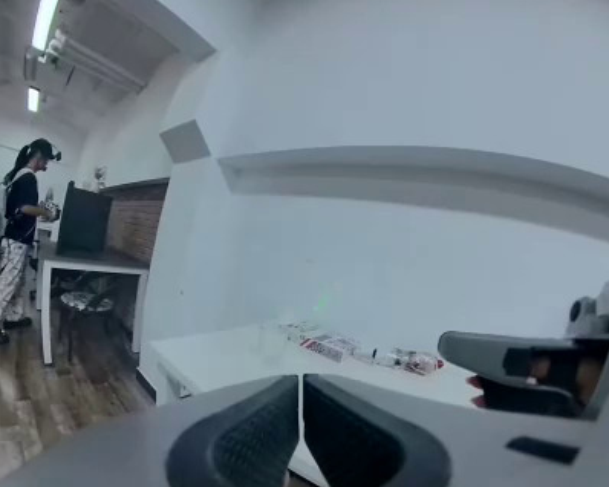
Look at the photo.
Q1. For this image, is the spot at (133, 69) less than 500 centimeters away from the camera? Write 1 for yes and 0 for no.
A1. 1

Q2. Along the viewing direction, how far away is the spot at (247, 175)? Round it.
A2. 125 centimeters

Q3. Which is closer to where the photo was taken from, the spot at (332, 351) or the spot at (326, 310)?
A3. The spot at (332, 351)

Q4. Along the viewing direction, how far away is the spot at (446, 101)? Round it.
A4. 66 centimeters

